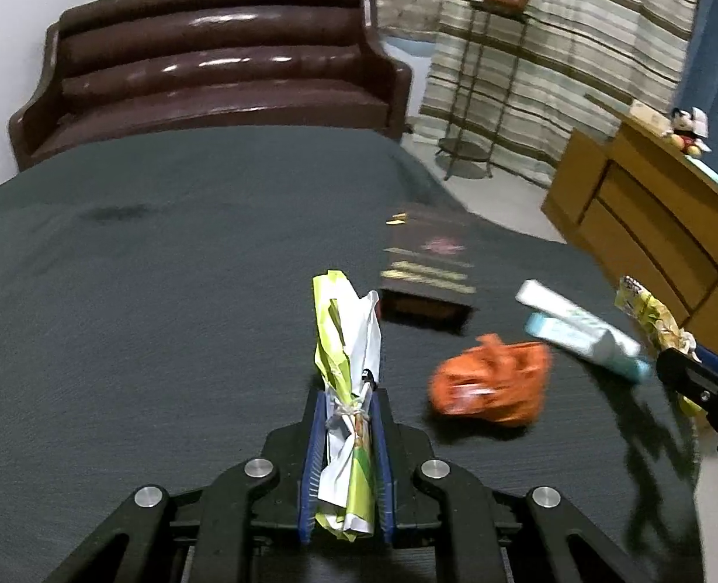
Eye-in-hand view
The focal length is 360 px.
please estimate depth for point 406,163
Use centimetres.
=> Approximately 43.0 cm
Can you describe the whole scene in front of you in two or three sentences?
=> My gripper is holding a crumpled green-and-white wrapper above a surface covered in dark cloth. On the cloth are a dark box with gold-coloured markings, a crumpled orange item, and white and light blue items lying side by side. Behind it are a shiny brown sofa, a striped curtain and a wooden piece of furniture with a small figure on top.
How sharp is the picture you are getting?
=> It is somewhat blurry, especially around the dark box and the orange item.
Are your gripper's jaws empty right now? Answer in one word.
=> No
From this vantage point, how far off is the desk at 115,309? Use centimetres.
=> Approximately 18.0 cm
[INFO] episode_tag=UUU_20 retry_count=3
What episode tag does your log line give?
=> UUU_20
